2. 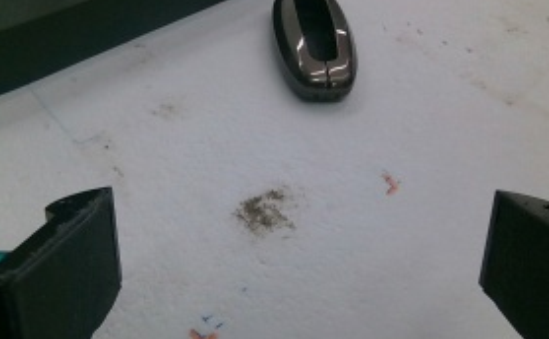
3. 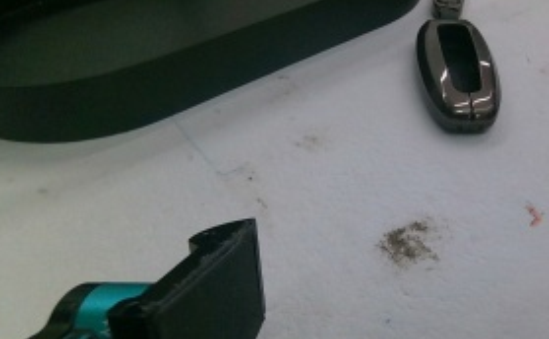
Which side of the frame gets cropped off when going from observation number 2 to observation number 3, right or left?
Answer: right
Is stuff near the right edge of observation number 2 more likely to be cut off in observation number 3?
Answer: yes
